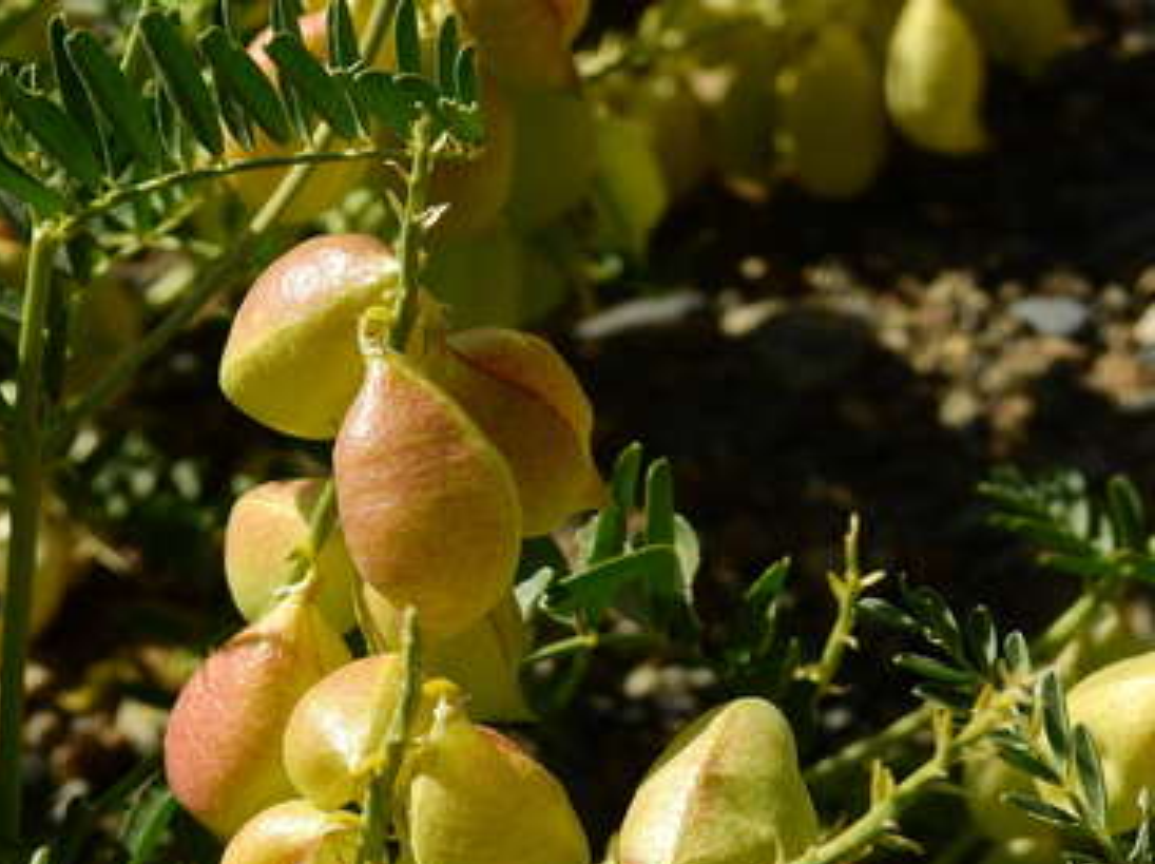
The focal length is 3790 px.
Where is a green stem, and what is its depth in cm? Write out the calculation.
Position in the image: (20, 536)
Edges: (7, 840), (39, 226)
Apparent size = √((39 − 7)² + (840 − 226)²) = 615 px
Actual size ≈ 6.7 cm
Depth = focal length × actual size / apparent size = 3790 × 6.7 / 615 = 41.3 cm
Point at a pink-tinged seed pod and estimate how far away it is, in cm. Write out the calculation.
Position in the image: (425, 498)
Edges: (374, 356), (469, 625)
Apparent size = √((469 − 374)² + (625 − 356)²) = 285 px
Actual size ≈ 2.7 cm
Depth = focal length × actual size / apparent size = 3790 × 2.7 / 285 = 35.9 cm
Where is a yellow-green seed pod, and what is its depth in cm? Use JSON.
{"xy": [716, 808], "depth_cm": 35.8}
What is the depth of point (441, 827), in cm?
35.7
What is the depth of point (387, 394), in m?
0.36
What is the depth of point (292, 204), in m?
0.42
